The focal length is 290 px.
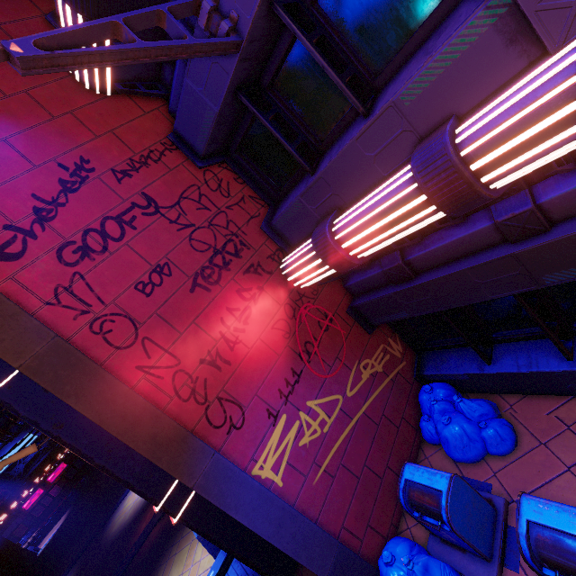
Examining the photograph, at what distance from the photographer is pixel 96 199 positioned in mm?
4250

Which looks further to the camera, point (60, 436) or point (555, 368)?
point (60, 436)

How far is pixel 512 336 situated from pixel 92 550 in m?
23.8

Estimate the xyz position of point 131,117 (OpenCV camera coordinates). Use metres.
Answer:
(-2.64, -2.89, 4.88)

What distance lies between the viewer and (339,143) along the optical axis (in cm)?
398

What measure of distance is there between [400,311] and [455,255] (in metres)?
1.49

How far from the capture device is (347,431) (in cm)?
525

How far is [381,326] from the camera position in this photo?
6414mm

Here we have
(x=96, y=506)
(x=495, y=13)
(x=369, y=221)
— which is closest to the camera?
(x=495, y=13)

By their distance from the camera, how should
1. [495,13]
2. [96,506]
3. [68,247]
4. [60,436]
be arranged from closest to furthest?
[495,13] < [68,247] < [60,436] < [96,506]

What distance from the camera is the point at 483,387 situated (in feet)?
18.6

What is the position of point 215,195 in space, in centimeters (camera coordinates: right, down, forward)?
(-132, -168, 526)

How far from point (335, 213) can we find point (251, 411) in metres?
3.32

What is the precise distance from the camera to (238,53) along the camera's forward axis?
3.57m

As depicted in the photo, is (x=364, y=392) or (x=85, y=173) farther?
(x=364, y=392)

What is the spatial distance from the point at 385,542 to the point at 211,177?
718cm

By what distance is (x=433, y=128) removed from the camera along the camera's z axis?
307cm

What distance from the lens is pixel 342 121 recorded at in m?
4.03

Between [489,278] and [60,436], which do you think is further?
[60,436]

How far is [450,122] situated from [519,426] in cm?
510

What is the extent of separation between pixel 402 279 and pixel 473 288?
1100 mm

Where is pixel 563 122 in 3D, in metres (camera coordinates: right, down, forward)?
(2.07, -1.24, 2.16)

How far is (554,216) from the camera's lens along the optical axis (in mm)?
3312
